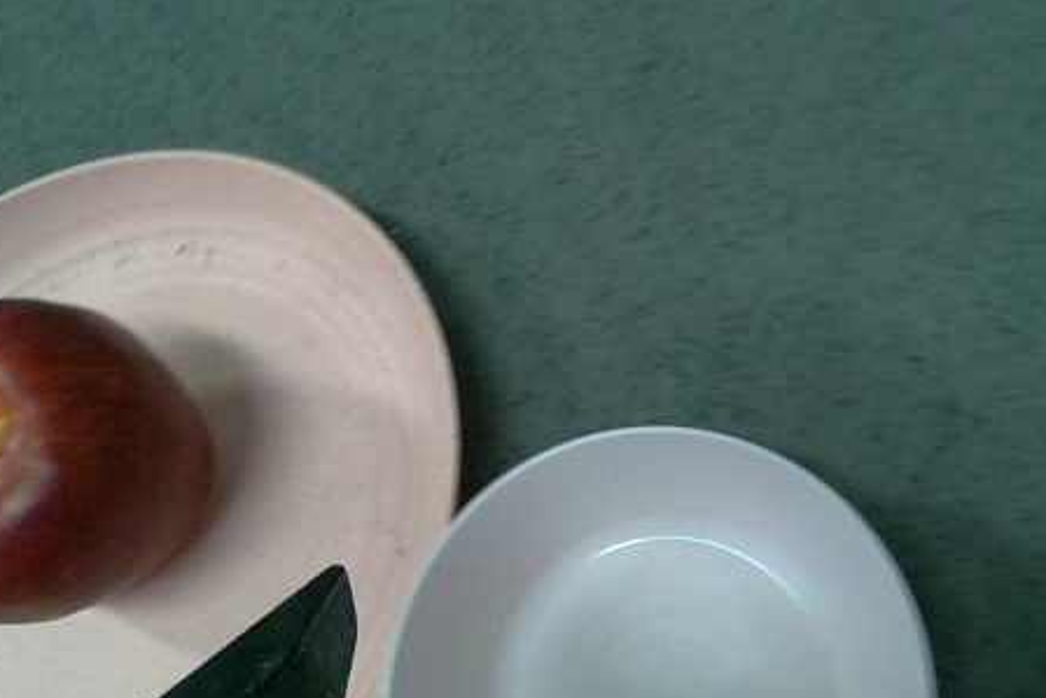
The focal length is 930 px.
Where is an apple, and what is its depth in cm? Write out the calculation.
Pixel: (47, 442)
Edge pixels: (52, 302), (52, 617)
Span in the image = 617 − 302 = 315 px
Physical span ≈ 7.7 cm
Distance from the camera = focal length × physical span ÷ span in the image = 930 × 7.7 ÷ 315 = 22.7 cm
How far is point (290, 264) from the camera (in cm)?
29.8
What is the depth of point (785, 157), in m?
0.303
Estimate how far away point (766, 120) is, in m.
0.309
